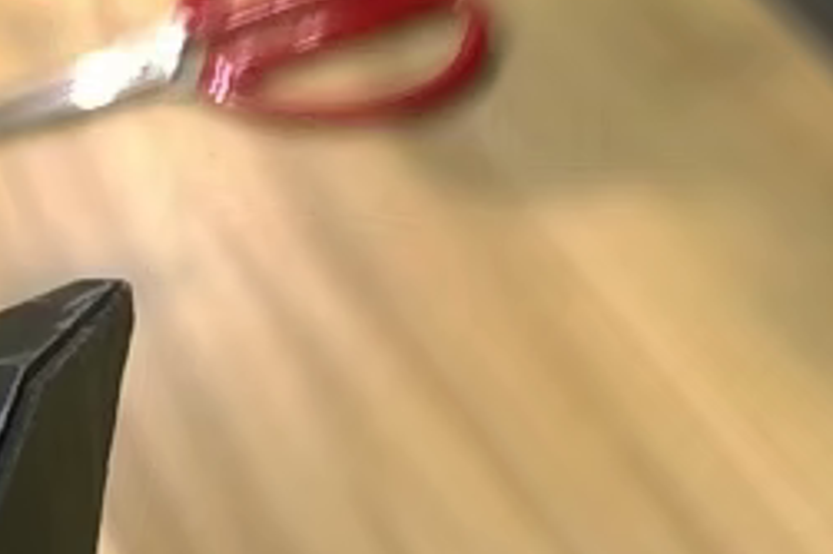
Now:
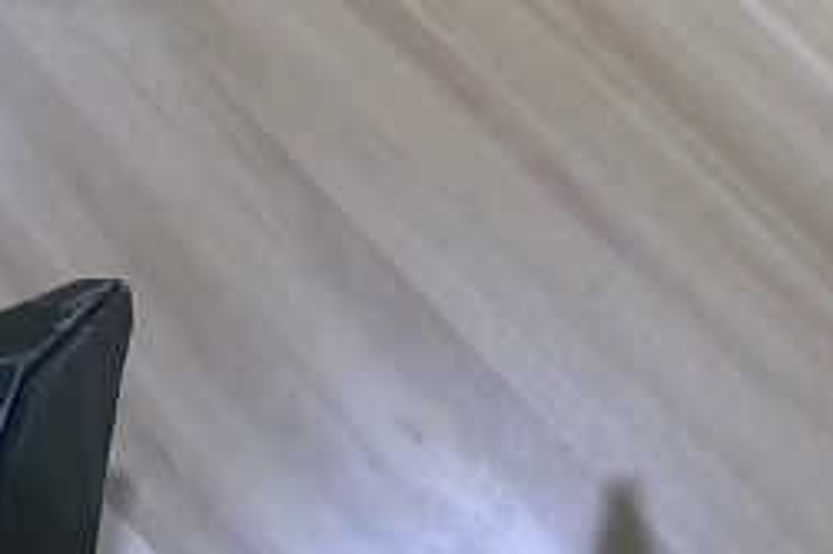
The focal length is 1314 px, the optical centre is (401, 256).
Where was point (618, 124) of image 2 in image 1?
[637, 542]
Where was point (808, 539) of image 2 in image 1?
out of view
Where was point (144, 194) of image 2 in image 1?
[290, 543]
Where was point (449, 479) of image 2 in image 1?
out of view
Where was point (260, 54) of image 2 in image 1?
[389, 456]
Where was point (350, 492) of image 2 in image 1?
out of view
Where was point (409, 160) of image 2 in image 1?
[478, 547]
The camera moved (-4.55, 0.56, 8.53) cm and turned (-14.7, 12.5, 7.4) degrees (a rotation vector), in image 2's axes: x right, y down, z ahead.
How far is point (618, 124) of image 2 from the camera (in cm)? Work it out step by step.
In image 1: (637, 542)
Lens distortion: small
Without the rotation = (637, 542) rotated by (14.7, -12.5, -7.4) degrees = (357, 185)
Disparity in x = 357 − 618 = -261 px
Pixels from centre = 357 − 401 = -44 px
Depth = (focal length × move right − pixels from centre × move ahead) ÷ disparity = (1314 × (-4.55) − (-44) × 8.53) ÷ (-261) = (-5978.7 − (-375.32)) ÷ (-261) = -5603.38 ÷ (-261) = 21.5 cm
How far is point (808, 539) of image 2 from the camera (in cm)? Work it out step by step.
In image 1: out of view, so can't triangulate
Depth by eye ≈ 19.2 cm
